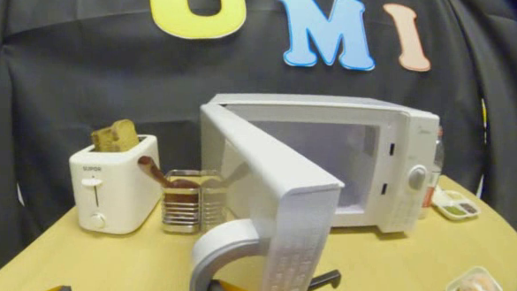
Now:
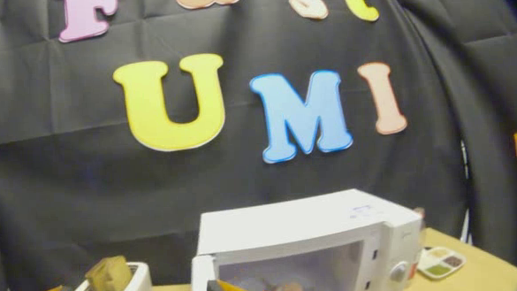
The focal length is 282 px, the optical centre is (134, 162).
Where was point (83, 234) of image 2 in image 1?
[97, 117]
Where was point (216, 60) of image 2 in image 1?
out of view
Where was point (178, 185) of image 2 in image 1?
[196, 73]
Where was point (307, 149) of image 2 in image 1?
[328, 60]
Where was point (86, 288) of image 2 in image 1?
[90, 150]
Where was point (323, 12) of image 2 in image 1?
out of view
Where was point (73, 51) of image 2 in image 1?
out of view
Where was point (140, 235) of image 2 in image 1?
[154, 119]
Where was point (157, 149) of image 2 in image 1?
[177, 36]
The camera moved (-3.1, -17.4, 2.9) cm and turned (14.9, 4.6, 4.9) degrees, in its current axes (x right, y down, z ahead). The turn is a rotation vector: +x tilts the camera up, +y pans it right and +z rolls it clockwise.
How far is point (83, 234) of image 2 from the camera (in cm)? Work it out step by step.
In image 1: (97, 117)
Lens distortion: too large to triangulate
Depth ≈ 83.4 cm
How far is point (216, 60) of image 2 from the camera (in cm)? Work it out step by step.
In image 1: out of view, so can't triangulate
Depth ≈ 85.5 cm
